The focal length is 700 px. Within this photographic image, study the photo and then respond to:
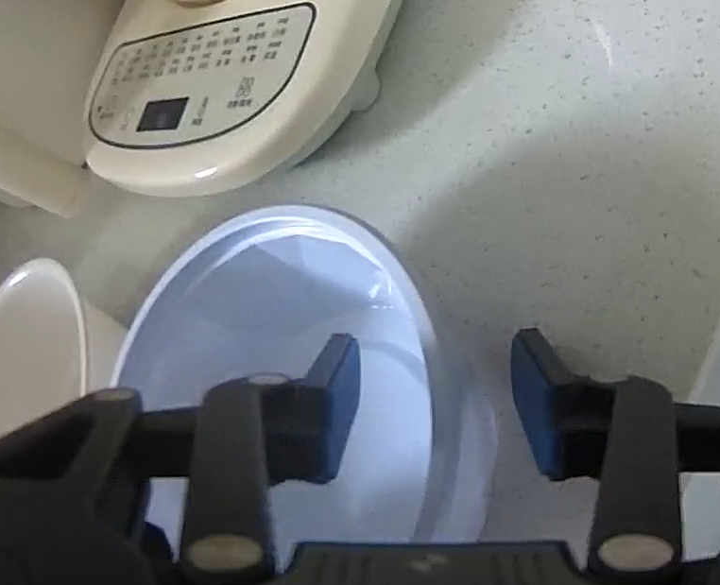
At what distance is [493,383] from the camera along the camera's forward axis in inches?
7.12

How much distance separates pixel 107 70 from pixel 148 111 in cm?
6.2

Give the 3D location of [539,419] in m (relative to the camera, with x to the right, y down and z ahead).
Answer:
(0.028, 0.020, 0.107)

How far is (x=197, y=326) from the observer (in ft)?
0.66

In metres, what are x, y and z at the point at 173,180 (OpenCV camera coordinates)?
(-0.067, -0.038, 0.240)

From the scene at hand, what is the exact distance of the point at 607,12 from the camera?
0.621ft

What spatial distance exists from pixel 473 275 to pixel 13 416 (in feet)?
0.72

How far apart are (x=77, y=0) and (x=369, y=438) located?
0.27m

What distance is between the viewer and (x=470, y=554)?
6.0 centimetres

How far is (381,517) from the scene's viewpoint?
0.612 feet

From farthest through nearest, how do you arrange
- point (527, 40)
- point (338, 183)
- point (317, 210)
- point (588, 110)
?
point (338, 183), point (527, 40), point (588, 110), point (317, 210)

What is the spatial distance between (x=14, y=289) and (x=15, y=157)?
59mm

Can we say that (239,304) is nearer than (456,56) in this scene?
Yes

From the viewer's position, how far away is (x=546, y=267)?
18.1 cm

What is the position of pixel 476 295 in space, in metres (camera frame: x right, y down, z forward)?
(0.032, 0.001, 0.191)

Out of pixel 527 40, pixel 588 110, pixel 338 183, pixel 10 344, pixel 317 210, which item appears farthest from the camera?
pixel 10 344

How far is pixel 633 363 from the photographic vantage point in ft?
0.52

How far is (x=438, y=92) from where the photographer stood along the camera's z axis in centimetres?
22.1

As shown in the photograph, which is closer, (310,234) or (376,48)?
(310,234)

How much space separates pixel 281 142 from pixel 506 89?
7.2cm

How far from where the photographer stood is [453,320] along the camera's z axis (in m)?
0.19

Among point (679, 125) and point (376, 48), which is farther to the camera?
point (376, 48)

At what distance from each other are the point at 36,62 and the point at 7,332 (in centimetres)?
12.9
